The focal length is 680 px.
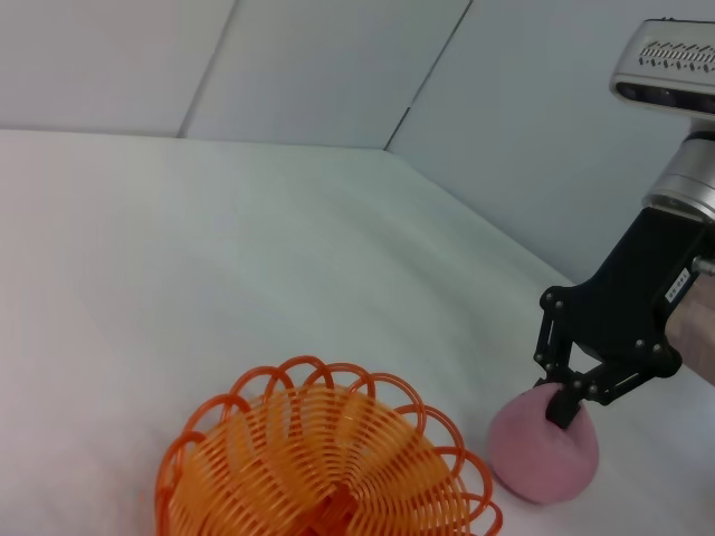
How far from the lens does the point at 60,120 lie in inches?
19.82

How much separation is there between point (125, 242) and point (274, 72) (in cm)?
28.5

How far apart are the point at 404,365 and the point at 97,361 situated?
0.719ft

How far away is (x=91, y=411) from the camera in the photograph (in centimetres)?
30.9

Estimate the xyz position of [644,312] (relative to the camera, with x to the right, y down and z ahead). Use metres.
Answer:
(0.158, 0.022, 0.370)

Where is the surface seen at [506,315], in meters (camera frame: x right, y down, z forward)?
(0.152, 0.043, 0.662)

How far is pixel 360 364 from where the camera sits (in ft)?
1.487

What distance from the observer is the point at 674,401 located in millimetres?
696

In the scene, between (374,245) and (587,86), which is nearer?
(374,245)

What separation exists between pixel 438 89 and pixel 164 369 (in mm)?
684

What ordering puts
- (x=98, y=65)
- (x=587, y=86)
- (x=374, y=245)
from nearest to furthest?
(x=98, y=65) → (x=374, y=245) → (x=587, y=86)

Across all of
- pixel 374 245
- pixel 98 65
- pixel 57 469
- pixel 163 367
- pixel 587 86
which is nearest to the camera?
pixel 57 469

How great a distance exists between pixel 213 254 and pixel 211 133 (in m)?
0.202

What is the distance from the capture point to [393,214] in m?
0.742

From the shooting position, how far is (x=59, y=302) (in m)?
0.357

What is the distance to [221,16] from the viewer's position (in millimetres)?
553

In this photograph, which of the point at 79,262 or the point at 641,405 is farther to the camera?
the point at 641,405

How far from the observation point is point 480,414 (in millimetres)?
479

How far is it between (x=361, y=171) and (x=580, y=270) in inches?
12.45

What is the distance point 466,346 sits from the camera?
559 mm

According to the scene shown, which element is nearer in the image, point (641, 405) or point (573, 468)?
point (573, 468)

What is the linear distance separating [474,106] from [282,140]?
309 millimetres

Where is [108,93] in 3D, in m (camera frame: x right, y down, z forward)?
(-0.182, -0.135, 0.520)
